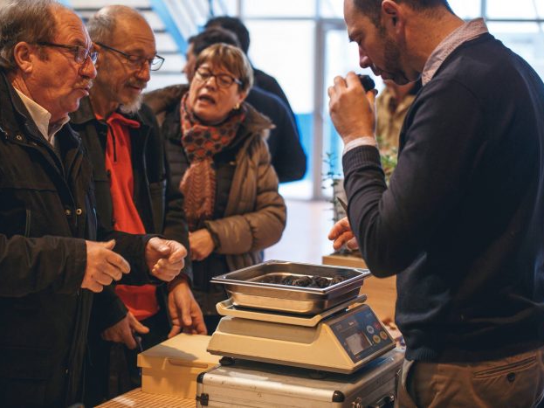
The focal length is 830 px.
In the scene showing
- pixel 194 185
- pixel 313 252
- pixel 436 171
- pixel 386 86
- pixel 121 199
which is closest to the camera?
pixel 436 171

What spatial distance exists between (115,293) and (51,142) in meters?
0.56

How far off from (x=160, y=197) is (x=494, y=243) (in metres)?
1.41

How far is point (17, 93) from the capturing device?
2.00 meters

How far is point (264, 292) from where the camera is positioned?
1871 millimetres

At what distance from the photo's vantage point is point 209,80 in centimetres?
331

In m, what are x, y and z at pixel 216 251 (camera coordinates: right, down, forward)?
(-0.21, 0.18, 3.20)

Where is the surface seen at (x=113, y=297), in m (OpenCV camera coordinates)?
(-0.46, 0.27, 2.41)

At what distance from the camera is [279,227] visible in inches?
133

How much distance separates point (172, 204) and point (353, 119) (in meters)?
1.23

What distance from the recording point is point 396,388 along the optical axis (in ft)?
6.13

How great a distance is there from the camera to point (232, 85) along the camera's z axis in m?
3.35

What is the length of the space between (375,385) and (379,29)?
0.80 metres

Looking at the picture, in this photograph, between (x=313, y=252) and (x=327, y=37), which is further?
(x=327, y=37)

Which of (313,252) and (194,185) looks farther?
(313,252)

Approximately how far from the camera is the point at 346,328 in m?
1.88

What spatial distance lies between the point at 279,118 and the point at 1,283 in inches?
93.5

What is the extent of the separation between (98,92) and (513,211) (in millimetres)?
1507

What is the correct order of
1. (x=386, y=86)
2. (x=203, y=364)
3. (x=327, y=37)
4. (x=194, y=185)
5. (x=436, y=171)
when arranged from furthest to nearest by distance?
(x=327, y=37) > (x=386, y=86) > (x=194, y=185) > (x=203, y=364) > (x=436, y=171)

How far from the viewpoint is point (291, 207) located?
12155 millimetres

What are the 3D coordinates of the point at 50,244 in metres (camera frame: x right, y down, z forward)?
(-0.50, 0.09, 1.87)

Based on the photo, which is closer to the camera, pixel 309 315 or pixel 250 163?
pixel 309 315

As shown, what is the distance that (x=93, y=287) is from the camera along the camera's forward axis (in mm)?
1909
